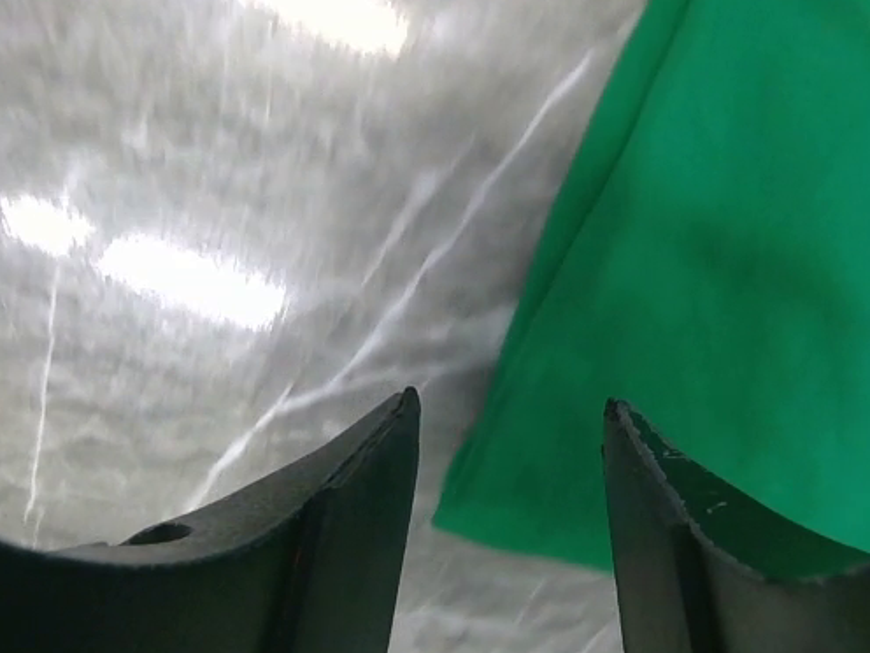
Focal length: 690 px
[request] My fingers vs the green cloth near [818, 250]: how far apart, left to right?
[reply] right: 8.8 centimetres
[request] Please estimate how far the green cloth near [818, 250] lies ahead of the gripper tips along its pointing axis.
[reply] roughly 6.7 centimetres
